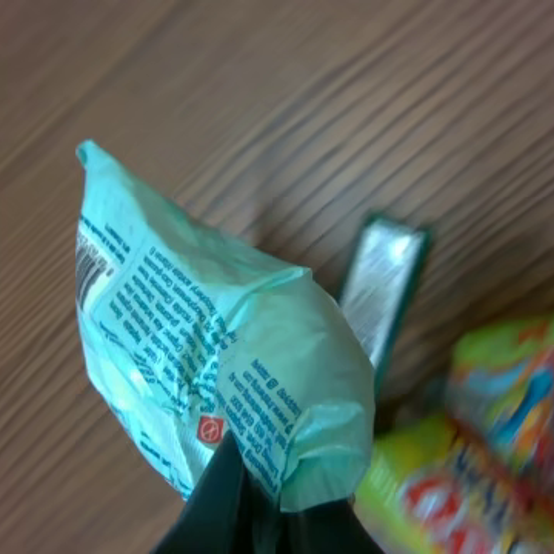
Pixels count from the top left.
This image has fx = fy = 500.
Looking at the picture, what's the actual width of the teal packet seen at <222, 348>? 0.048 m
